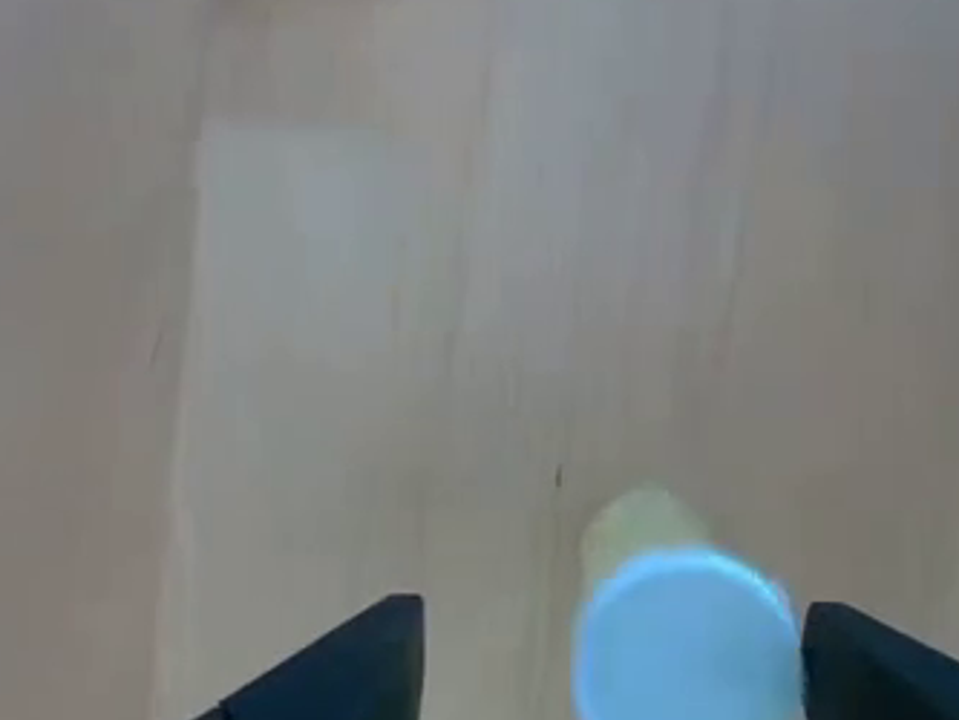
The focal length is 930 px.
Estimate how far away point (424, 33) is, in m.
0.155
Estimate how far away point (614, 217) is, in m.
0.159
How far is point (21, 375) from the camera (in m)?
0.163
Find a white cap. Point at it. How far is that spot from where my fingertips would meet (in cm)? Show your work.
Where the fingertips would meet: pixel (619, 646), depth ≈ 11.0 cm
White cap: pixel (686, 632), depth ≈ 10.5 cm
Forward = object depth − fingertip depth = 10.5 − 11.0 = -0.5 cm
Right of the fingertips ≈ 0.7 cm
Down from the fingertips ≈ -0.2 cm
Total distance = √(forward² + right² + down²) = √((-0.5)² + 0.7² + (-0.2)²) = 0.9 cm
